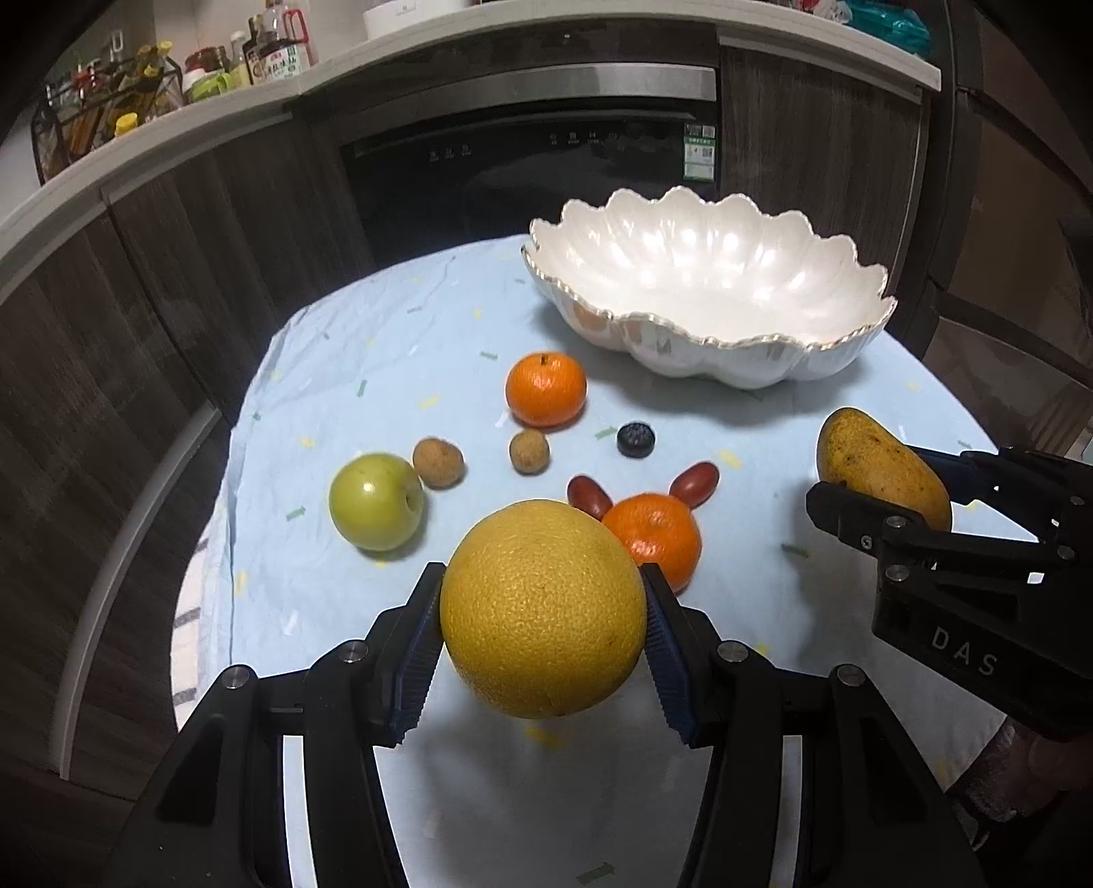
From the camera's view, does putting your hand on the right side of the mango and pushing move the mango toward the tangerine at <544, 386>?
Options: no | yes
yes
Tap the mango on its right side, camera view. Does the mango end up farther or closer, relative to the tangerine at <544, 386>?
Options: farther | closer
closer
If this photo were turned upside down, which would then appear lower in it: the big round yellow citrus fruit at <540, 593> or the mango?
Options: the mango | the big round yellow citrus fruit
the mango
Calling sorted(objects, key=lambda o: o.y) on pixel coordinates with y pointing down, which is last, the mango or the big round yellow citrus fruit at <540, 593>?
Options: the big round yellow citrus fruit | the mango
the big round yellow citrus fruit
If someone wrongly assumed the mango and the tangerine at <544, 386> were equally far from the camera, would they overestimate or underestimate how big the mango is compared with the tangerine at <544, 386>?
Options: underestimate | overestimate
overestimate
